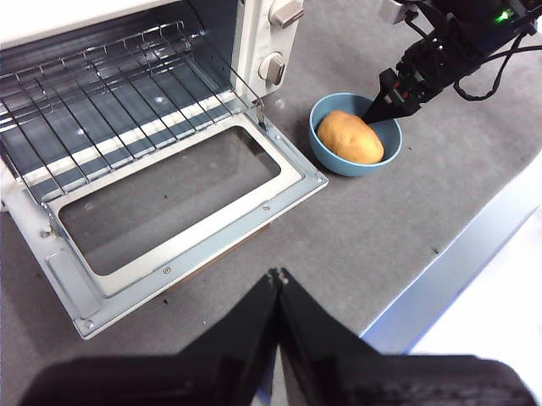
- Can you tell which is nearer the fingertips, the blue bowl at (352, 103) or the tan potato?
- The tan potato.
